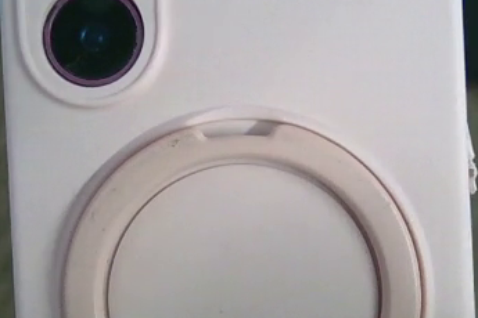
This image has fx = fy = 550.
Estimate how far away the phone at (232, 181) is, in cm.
8.3
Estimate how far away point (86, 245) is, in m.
0.077
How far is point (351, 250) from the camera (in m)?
0.081
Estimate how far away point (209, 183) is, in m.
0.080
